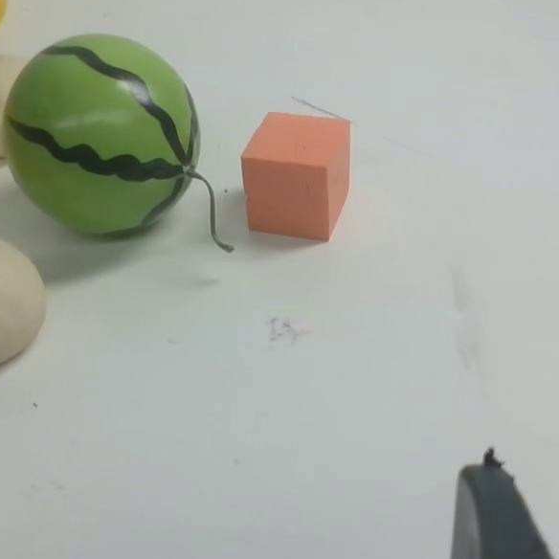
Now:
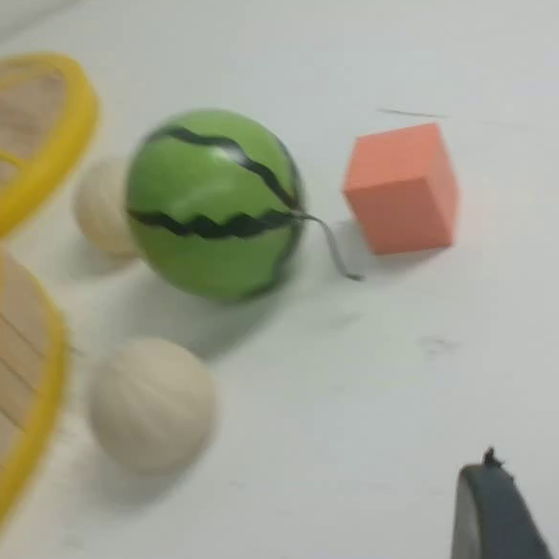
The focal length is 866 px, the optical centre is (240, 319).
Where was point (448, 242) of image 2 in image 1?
[324, 237]
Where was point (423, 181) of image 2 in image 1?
[322, 171]
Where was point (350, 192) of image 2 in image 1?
[248, 161]
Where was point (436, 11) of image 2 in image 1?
[369, 32]
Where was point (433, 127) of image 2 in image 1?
[345, 124]
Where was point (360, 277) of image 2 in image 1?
[229, 247]
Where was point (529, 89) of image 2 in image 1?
[436, 126]
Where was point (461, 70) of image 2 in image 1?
[378, 90]
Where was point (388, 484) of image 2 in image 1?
[199, 448]
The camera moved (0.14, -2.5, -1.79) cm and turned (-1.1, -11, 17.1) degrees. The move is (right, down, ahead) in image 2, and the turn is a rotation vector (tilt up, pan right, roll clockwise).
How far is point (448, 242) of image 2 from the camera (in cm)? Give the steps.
In image 1: (324, 237)
Lens distortion: small
Corrected for the turn = (324, 237) rotated by (1.1, 11, -17.1) degrees = (463, 170)
Disparity in y = 170 - 242 = -72 px
Pixels from centre = 170 - 319 = -149 px
Depth = (focal length * move down - pixels from centre * move ahead) / disparity = (866 * (-2.5) - (-149) * (-1.79)) / (-72) = (-2165 - 266.71) / (-72) = -2431.71 / (-72) = 33.8 cm
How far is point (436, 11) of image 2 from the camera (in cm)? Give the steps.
In image 1: (369, 32)
Lens distortion: small
Corrected for the turn = (369, 32) rotated by (1.1, 11, -17.1) degrees = (446, -50)
Disparity in y = -50 - 11 = -61 px
Pixels from centre = -50 - 319 = -369 px
Depth = (focal length * move down - pixels from centre * move ahead) / disparity = (866 * (-2.5) - (-369) * (-1.79)) / (-61) = (-2165 - 660.51) / (-61) = -2825.51 / (-61) = 46.3 cm
